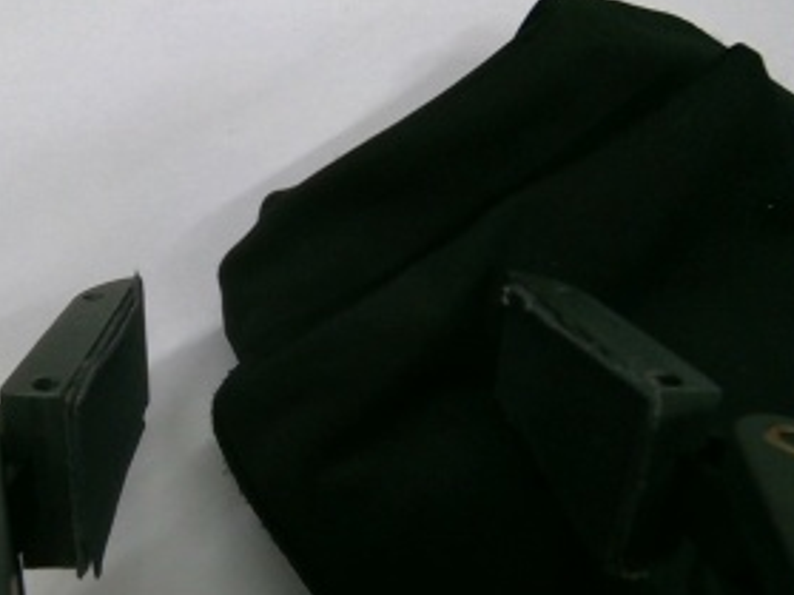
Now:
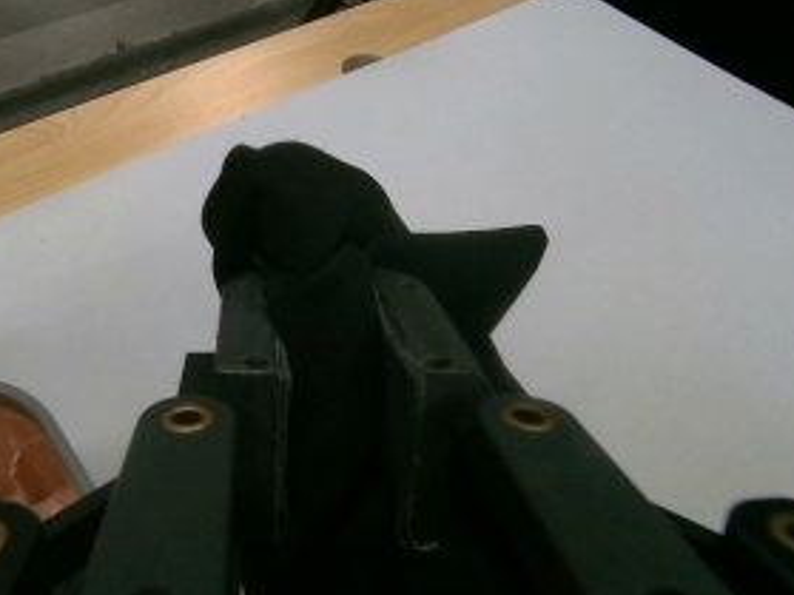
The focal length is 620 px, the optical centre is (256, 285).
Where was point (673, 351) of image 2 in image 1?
out of view
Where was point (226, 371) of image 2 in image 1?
on the gripper
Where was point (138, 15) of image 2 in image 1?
out of view
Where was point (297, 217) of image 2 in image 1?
moved
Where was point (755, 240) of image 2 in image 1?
out of view
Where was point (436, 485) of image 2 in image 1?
on the gripper
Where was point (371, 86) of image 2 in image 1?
out of view
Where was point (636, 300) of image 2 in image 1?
out of view
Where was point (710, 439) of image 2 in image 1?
out of view
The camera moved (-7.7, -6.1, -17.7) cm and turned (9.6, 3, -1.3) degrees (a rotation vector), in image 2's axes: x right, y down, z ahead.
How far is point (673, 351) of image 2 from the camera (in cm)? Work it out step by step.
Same point in image 1: out of view, so can't triangulate
Depth ≈ 35.4 cm
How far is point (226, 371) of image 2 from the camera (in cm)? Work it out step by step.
Same point in image 1: it moves with the camera, so can't triangulate
Depth ≈ 7.9 cm
